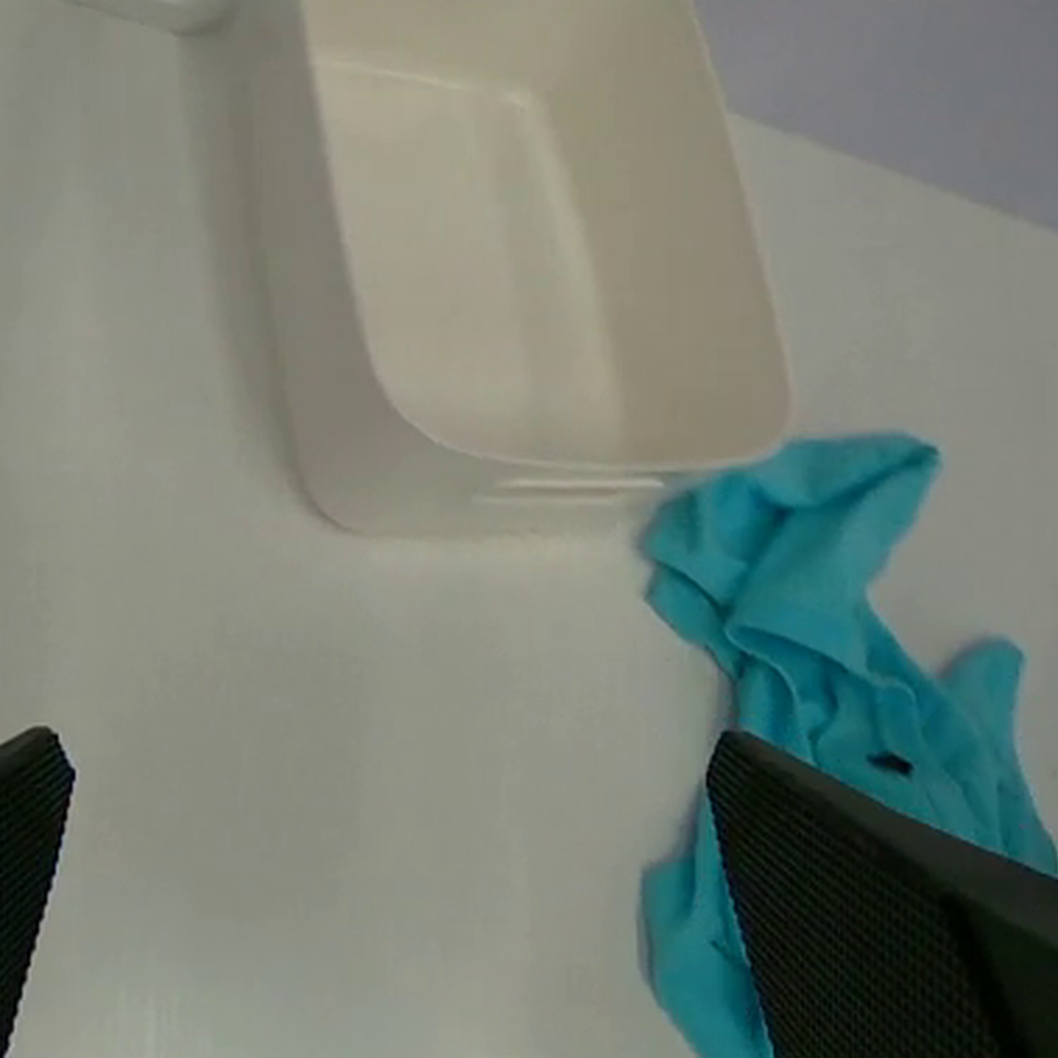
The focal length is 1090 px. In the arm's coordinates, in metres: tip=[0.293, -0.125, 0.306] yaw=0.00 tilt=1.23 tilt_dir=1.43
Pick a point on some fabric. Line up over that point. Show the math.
Fabric: pixel (769, 556)
Where the gripper would land: (85, 901)
Offset right in the picture ≈ 0.304 m
Offset up in the picture ≈ 0.176 m
Picture right, in the arm's axes = (cos(yaw), sin(yaw)) = (cos(0.00), sin(0.00)) = (1.000, 0.000)
Picture up, in the arm's axes = (-sin(yaw), cos(yaw)) = (0.000, 1.000)
Move = offset right × picture right + offset up × picture up = 0.304 × (1.000, 0.000) + 0.176 × (0.000, 1.000) = (0.304, 0.176) m
Target = tip + move = (0.293, -0.125) + (0.304, 0.176) = (0.597, 0.051) m
Length of the move = √(0.304² + 0.176²) = 0.351 m
Lined up before the move (within 0.02 m)? 0.351 ≥ 0.02, so no
